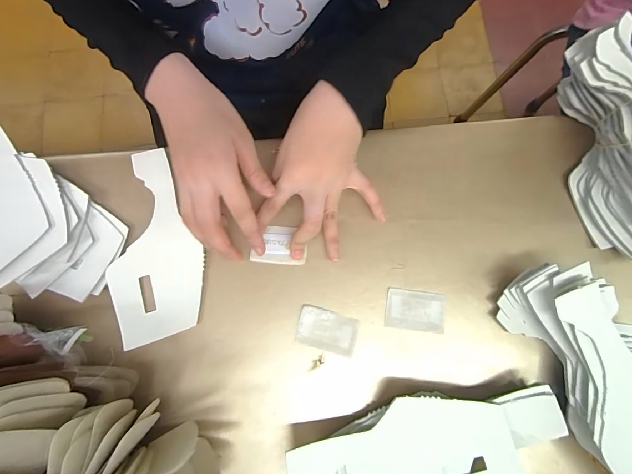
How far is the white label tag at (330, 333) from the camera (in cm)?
30.4
